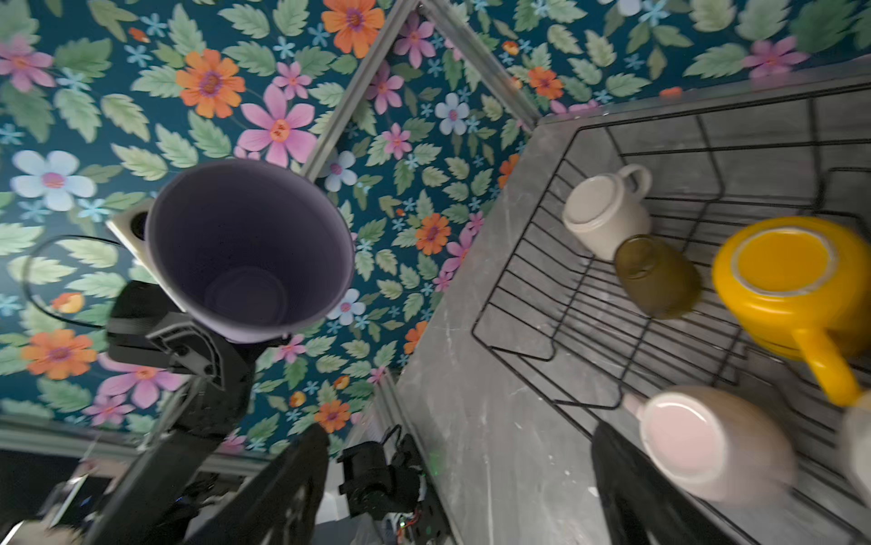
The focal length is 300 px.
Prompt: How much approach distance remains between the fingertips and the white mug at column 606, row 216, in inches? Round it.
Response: Approximately 11in.

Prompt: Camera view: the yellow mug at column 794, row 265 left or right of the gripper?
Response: Going by the photo, right.

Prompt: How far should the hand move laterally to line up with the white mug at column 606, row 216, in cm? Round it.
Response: 18cm to the right or so.

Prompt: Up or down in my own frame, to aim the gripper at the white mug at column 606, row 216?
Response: It's down in the gripper's frame.

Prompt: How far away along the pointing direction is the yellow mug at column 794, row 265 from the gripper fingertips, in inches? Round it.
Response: The yellow mug at column 794, row 265: 5in.

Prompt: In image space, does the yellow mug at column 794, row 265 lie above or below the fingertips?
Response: In the frame, the yellow mug at column 794, row 265 is above the fingertips.

